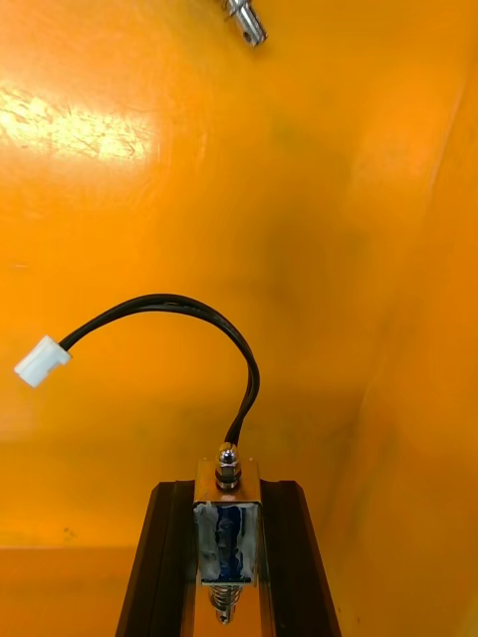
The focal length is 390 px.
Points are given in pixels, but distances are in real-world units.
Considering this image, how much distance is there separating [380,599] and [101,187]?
165 millimetres

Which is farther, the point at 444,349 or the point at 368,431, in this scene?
the point at 368,431

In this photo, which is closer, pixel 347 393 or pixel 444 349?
pixel 444 349

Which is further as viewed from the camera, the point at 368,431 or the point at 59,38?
the point at 368,431

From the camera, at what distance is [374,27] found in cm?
11.1

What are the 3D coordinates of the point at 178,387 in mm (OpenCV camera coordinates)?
(-18, 28, 140)

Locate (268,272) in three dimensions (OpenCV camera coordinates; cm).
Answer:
(1.3, -1.2, 13.1)

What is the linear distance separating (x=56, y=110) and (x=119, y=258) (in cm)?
4.4

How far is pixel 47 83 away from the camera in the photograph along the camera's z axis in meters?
0.10

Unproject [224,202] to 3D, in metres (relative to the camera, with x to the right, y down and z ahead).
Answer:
(-0.002, -0.033, 0.121)

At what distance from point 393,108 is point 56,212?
0.350ft

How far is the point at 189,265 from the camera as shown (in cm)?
12.6

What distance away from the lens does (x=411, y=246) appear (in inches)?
5.30

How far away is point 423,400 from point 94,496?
0.13 m

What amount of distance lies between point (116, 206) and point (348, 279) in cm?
8.0

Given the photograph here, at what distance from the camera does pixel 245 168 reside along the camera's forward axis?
11.9 centimetres

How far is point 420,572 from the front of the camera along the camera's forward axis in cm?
11.9

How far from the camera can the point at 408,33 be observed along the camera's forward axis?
0.369 ft

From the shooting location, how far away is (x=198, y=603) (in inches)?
5.91

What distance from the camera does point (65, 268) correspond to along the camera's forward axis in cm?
12.0

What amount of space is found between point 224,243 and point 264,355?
0.142ft
